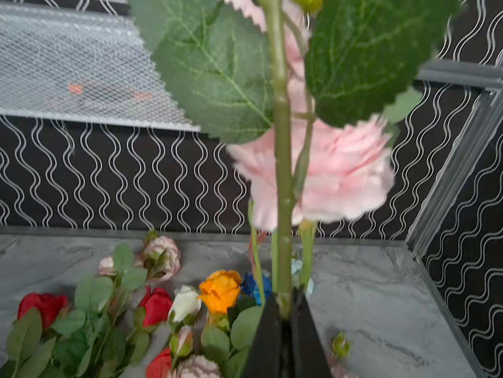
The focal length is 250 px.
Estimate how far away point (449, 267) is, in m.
0.57
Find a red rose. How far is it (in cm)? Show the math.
Location: (48, 302)
Edges: (22, 298), (57, 314)
Size in the image = sqrt((57 - 22)^2 + (314 - 298)^2) = 38 px
Physical size: about 5.4 cm
Distance from the camera = focal length * physical size / size in the image = 250 * 5.4 / 38 = 35.5 cm
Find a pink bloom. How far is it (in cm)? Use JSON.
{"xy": [349, 179], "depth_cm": 9.7}
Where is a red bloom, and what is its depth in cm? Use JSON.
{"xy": [160, 367], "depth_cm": 32.9}
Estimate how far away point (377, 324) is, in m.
0.47
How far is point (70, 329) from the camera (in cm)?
37.3
